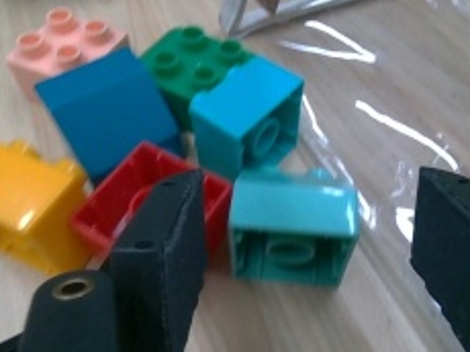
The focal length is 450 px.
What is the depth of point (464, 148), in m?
0.16
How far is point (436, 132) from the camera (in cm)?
16.9
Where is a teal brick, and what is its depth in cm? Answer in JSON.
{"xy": [291, 226], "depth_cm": 10.7}
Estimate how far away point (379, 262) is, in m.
0.14
